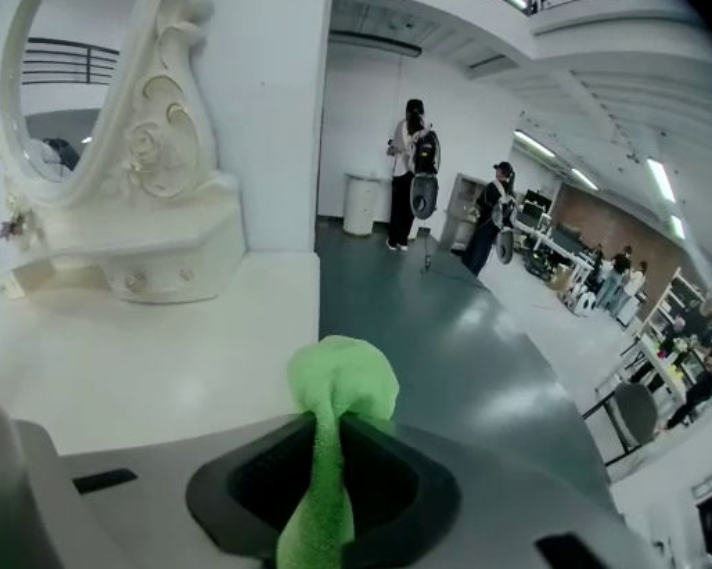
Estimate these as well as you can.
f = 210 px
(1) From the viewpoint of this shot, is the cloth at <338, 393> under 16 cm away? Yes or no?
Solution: yes
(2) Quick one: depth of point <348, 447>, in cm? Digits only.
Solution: 8.6
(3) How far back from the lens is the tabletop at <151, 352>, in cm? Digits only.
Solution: 14.7
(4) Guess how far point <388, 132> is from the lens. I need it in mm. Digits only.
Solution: 2412
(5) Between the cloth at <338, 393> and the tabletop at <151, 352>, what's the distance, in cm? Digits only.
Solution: 20.4
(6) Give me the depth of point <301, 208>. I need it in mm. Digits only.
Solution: 325
